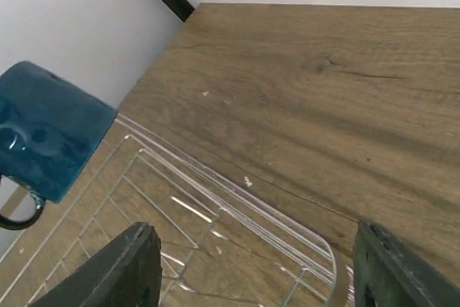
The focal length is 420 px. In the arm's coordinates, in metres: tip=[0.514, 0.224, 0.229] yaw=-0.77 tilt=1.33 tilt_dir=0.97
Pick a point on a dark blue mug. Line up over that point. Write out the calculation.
Dark blue mug: pixel (35, 127)
Where the gripper would land: below the picture
Offset right in the picture ≈ -0.198 m
Offset up in the picture ≈ 0.155 m
Picture right, in the arm's axes = (cos(yaw), sin(yaw)) = (cos(-0.77), sin(-0.77)) = (0.718, -0.696)
Picture up, in the arm's axes = (-sin(yaw), cos(yaw)) = (0.696, 0.718)
Move = offset right × picture right + offset up × picture up = -0.198 × (0.718, -0.696) + 0.155 × (0.696, 0.718) = (-0.034, 0.249) m
Target = tip + move = (0.514, 0.224) + (-0.034, 0.249) = (0.480, 0.473) m
Length of the move = √((-0.034)² + 0.249²) = 0.251 m
Lined up to begin with (within 0.02 m)? 0.251 ≥ 0.02, so no
